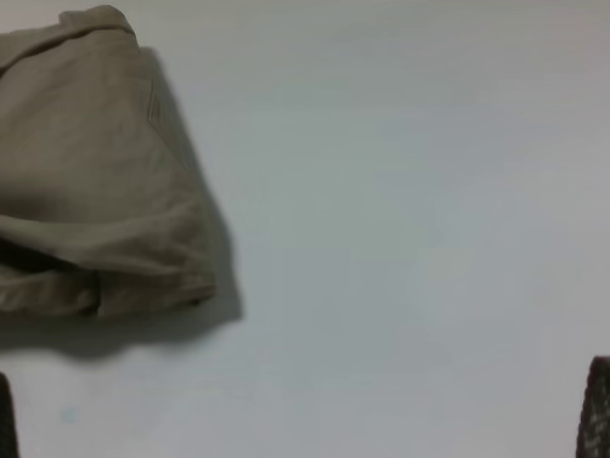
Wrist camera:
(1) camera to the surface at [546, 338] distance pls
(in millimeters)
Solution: 434
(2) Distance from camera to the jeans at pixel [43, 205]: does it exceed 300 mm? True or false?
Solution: true
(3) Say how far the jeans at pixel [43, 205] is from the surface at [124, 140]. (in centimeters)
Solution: 7.7
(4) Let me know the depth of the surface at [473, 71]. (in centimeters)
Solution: 59.9
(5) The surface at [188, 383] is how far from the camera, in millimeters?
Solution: 413
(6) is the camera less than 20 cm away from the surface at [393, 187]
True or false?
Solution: false
